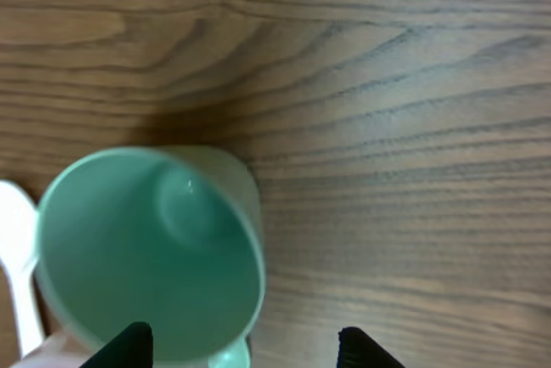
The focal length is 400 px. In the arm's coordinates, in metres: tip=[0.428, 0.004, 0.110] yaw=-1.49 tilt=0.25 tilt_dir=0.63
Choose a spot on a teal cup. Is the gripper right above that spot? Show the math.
Teal cup: at (147, 230)
Spot straight below the gripper: (275, 215)
Gap right in the picture ≈ -0.061 m
Gap up in the picture ≈ -0.004 m
Picture right, in the arm's axes = (cos(yaw), sin(yaw)) = (cos(-1.49), sin(-1.49)) = (0.081, -0.997)
Picture up, in the arm's axes = (-sin(yaw), cos(yaw)) = (0.997, 0.081)
Move = gap right · picture right + gap up · picture up = -0.061 · (0.081, -0.997) + (-0.004) · (0.997, 0.081) = (-0.009, 0.060) m
Goal = tip + move = (0.428, 0.004) + (-0.009, 0.060) = (0.419, 0.064) m
Length of the move = √((-0.009)² + 0.060²) = 0.061 m
Lined up (within 0.02 m)? 0.061 ≥ 0.02, so no
